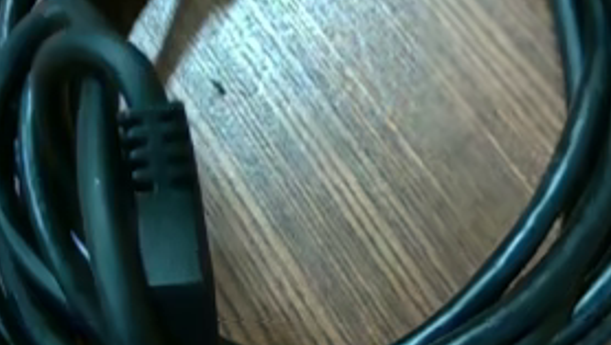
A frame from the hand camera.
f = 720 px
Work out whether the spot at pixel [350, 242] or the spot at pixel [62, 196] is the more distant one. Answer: That's the spot at pixel [350, 242].
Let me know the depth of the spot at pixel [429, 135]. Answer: It's roughly 15 centimetres from the lens.
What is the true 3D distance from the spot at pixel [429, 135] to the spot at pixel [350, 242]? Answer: 3 centimetres
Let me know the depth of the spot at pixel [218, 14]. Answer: 16 centimetres from the camera.
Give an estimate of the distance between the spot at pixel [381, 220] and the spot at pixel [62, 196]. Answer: Approximately 6 centimetres.
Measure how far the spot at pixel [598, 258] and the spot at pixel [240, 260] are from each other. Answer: Somewhere around 7 centimetres.
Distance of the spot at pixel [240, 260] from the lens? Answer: 15 centimetres, roughly.
